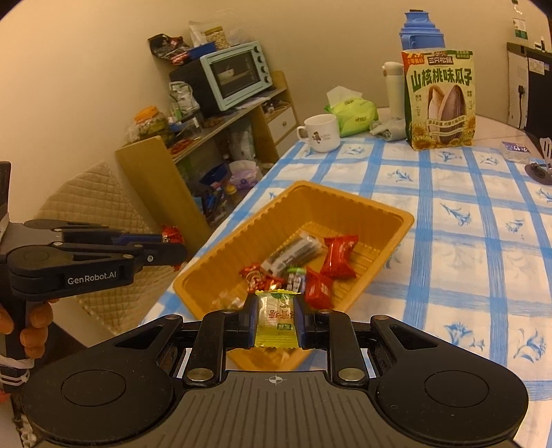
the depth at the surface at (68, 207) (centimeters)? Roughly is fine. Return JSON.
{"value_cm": 68}
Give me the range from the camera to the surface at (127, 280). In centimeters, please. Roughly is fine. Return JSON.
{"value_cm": 15}
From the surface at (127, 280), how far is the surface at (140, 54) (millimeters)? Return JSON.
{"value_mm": 1332}
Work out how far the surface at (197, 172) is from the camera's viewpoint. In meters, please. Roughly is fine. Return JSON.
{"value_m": 1.33}
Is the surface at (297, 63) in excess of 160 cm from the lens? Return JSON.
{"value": false}
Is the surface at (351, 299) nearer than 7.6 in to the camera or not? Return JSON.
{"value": false}
